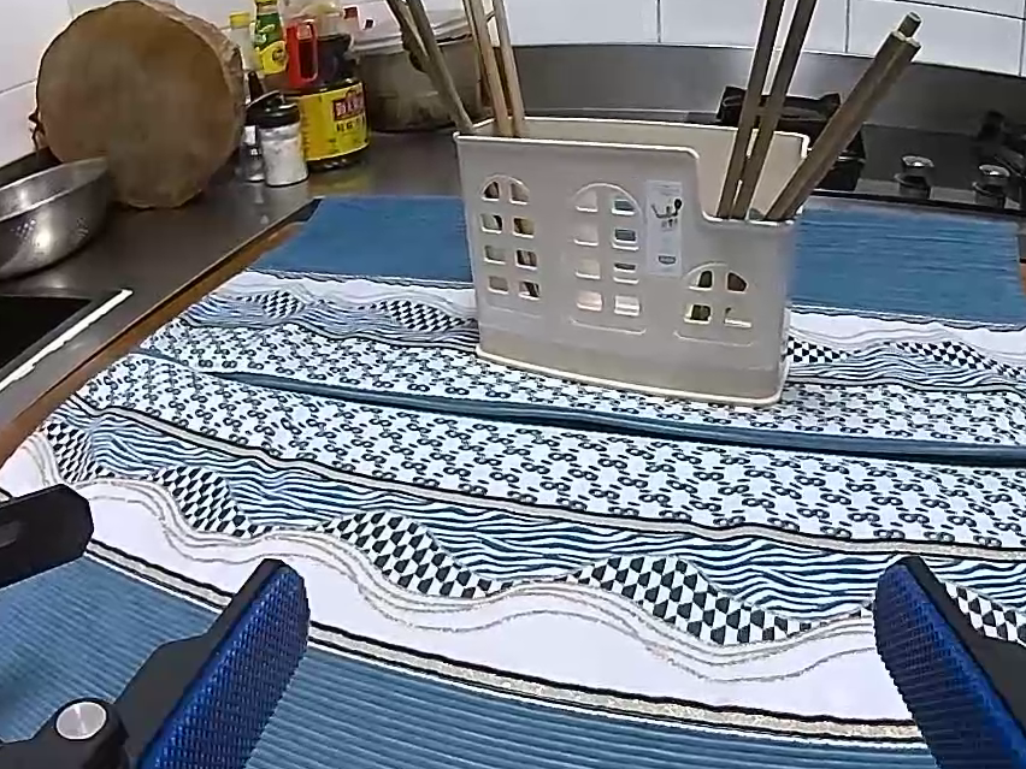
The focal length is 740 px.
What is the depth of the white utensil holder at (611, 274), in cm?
44.0
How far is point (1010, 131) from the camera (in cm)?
94.9
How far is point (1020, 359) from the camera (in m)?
0.436
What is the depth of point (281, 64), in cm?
102.6
